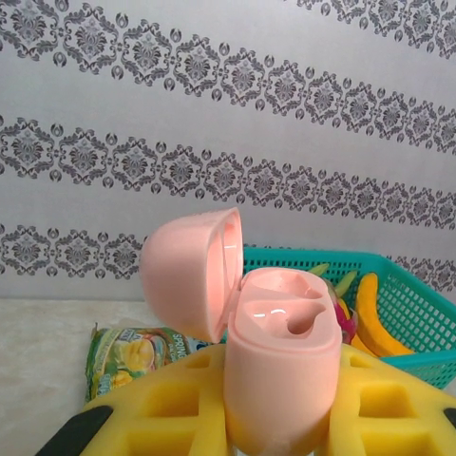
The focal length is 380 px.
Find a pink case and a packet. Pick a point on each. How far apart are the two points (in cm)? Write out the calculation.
Pink case: at (276, 313), depth ~ 7.6 cm
Packet: at (123, 353), depth ~ 40.9 cm
Offset in the image plane ~ 20.4 cm
Depth offset = 40.9 - 7.6 = 33.3 cm
Straight-line distance = sqrt(offset in the image plane**2 + depth offset**2) = sqrt(20.4**2 + 33.3**2) = 39.1 cm
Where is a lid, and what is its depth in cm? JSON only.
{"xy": [192, 261], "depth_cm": 6.0}
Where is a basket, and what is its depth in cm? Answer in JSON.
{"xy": [447, 339], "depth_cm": 52.0}
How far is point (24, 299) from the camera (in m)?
0.499
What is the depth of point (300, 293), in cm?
8.7
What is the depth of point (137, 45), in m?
0.432
